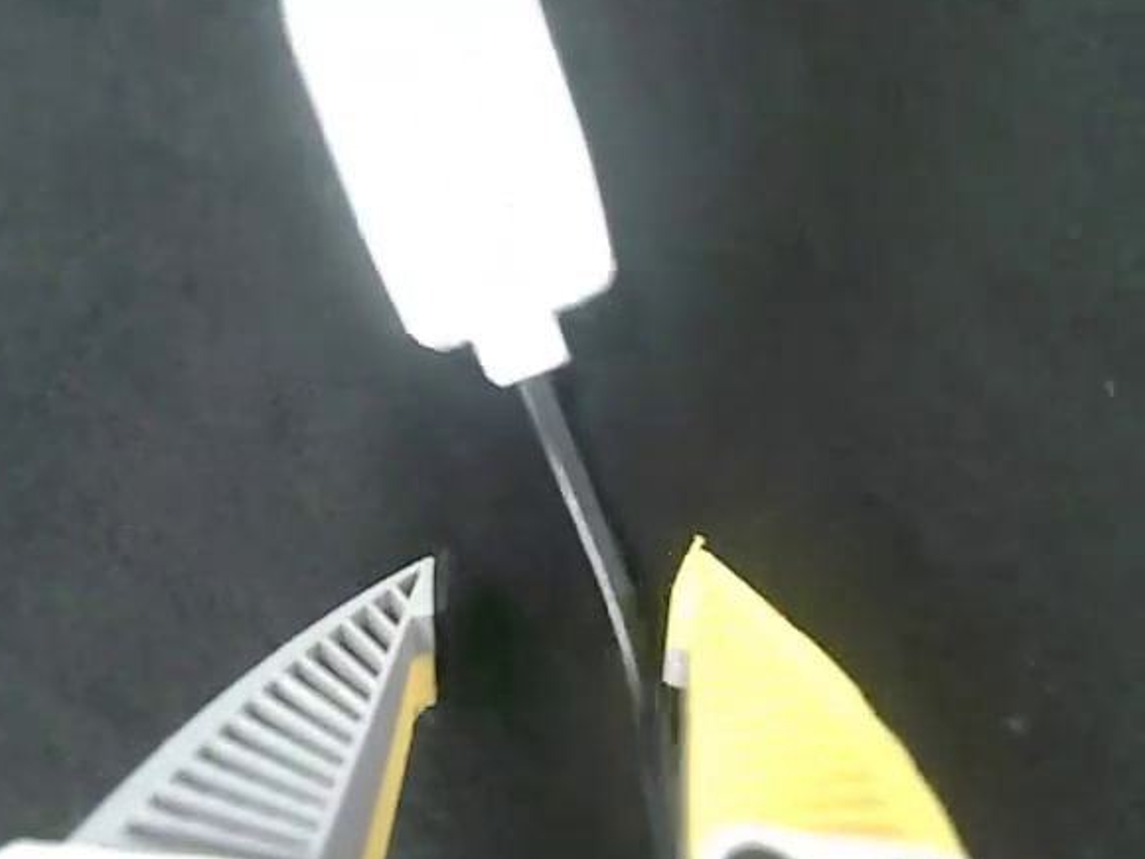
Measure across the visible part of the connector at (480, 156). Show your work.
Actual span ≈ 3.4 cm
Opposite edges: (350, 200), (578, 124)
Span in pixels = sqrt((578 - 350)^2 + (200 - 124)^2) = 240 px
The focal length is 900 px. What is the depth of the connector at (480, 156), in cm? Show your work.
Depth = focal length * actual span / span in pixels = 900 * 3.4 / 240 = 12.8 cm
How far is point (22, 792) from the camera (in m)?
0.128
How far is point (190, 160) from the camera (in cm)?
13.2
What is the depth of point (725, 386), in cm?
14.3
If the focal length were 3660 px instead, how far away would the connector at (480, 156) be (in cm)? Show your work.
Depth = focal length * actual span / span in pixels = 3660 * 3.4 / 240 = 51.9 cm
